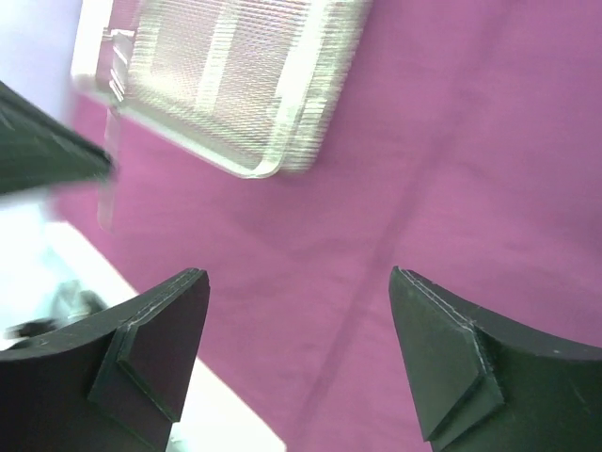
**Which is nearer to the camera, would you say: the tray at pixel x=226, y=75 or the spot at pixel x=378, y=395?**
The spot at pixel x=378, y=395 sits closer.

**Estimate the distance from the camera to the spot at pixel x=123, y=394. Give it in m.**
The spot at pixel x=123, y=394 sits about 0.080 m away.

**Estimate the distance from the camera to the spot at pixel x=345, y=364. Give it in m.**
Roughly 0.361 m from the viewpoint.

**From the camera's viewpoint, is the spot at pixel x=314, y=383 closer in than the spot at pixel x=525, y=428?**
no

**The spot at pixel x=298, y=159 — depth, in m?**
The depth is 0.355 m.

